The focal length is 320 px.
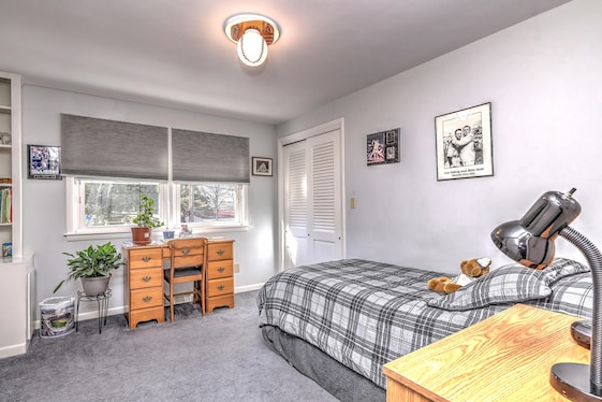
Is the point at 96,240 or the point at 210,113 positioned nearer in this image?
the point at 96,240

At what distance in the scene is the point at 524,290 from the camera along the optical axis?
4.82ft

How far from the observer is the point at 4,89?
296cm

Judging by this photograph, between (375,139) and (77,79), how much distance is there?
2888mm

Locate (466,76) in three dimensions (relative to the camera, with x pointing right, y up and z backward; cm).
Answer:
(127, 95, -252)

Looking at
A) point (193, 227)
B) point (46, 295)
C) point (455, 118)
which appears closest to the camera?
point (455, 118)

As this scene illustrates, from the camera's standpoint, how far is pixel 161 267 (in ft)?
10.6

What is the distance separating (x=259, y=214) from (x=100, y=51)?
2657mm

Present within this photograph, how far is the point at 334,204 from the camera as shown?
3.73m

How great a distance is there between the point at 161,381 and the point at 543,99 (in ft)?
10.3

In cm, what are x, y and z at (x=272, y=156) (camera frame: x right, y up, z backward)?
(-43, 65, -471)

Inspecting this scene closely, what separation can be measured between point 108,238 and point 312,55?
286cm

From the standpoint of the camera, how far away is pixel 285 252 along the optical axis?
454 centimetres

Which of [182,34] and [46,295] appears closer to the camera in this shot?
[182,34]

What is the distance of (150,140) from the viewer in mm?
3708

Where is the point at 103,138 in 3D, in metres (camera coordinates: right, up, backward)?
(-2.14, 0.67, -3.42)

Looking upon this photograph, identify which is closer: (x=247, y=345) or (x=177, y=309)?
(x=247, y=345)

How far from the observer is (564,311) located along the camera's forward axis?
1.40 metres

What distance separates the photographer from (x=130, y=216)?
3.66 meters

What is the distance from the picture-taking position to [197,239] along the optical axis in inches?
134

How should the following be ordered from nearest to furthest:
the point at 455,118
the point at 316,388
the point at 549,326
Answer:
the point at 549,326
the point at 316,388
the point at 455,118

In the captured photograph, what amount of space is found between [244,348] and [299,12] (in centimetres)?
253

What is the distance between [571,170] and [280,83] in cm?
240
